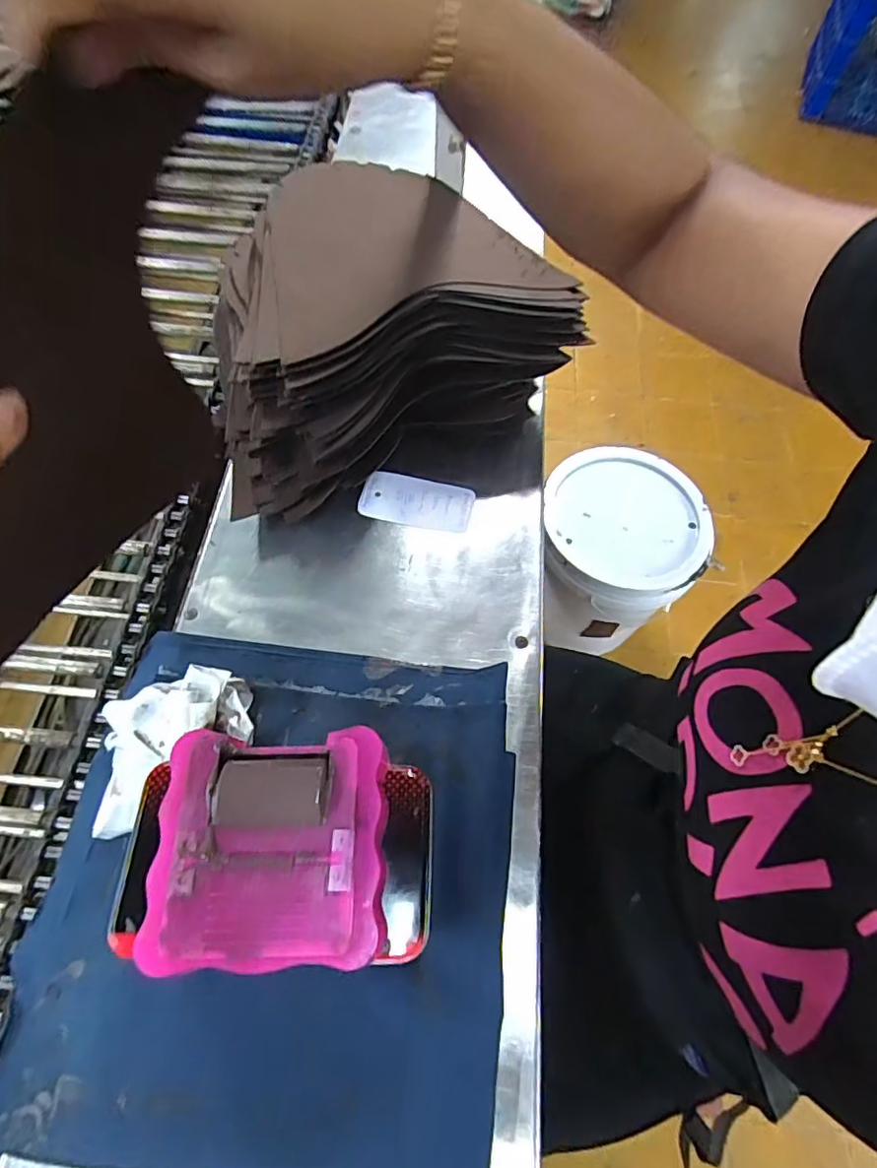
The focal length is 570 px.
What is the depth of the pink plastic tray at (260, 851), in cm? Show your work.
Endpoints: (148, 870), (385, 870)
Real size ~ 11.5 cm
Size in pixels = 385 - 148 = 237 px
Distance from the camera = focal length * real size / size in pixels = 570 * 11.5 / 237 = 27.7 cm
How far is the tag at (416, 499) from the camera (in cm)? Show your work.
Endpoints: (360, 492), (470, 516)
Real size ~ 10.5 cm
Size in pixels = sqrt((470 - 360)**2 + (516 - 492)**2) = 113 px
Distance from the camera = focal length * real size / size in pixels = 570 * 10.5 / 113 = 53.0 cm
